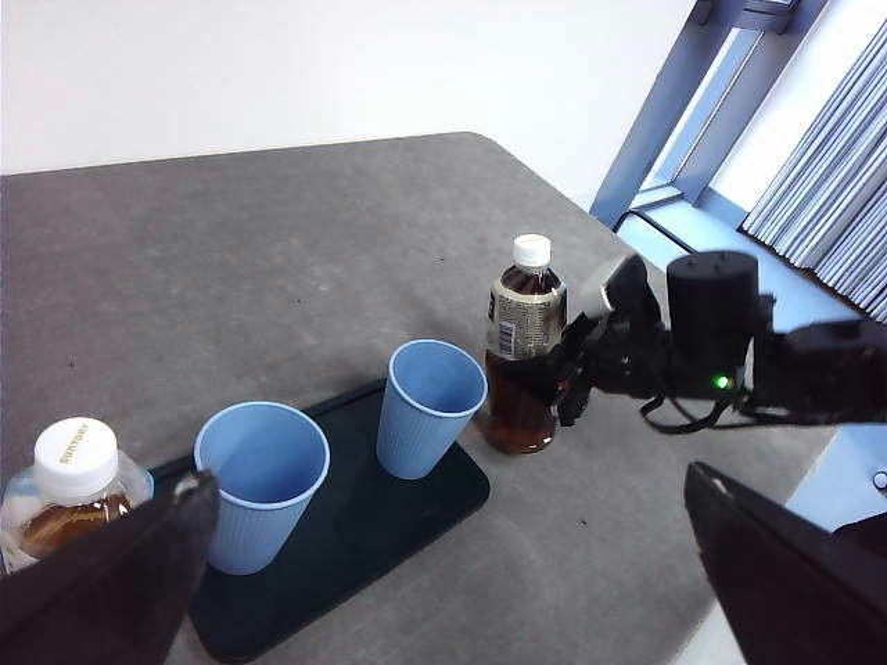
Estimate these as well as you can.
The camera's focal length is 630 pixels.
| the tray at [367, 518] left/right of gripper | left |
| the tray at [367, 518] z distance from camera (centimeters) | 52.4 |
| the dark bottle at [528, 298] offset left or right (centimeters; use signs: + is left) | -6.1 |
